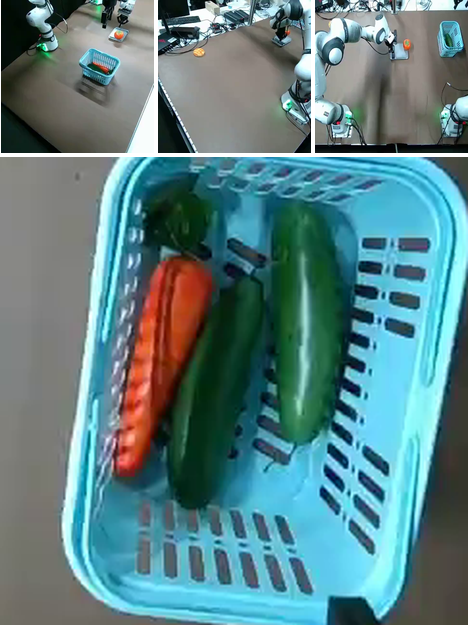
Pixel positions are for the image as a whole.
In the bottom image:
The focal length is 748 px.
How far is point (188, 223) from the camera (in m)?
0.519
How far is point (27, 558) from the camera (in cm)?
58.1
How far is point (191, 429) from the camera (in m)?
0.519
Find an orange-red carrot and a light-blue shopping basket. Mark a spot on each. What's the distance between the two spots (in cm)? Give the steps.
Orange-red carrot: at (157, 356), depth ≈ 52.0 cm
Light-blue shopping basket: at (226, 558), depth ≈ 48.6 cm
Offset in the image plane ≈ 13.9 cm
Depth offset = 52.0 - 48.6 = 3.4 cm
Straight-line distance = √(offset in the image plane² + depth offset²) = √(13.9² + 3.4²) = 14.3 cm
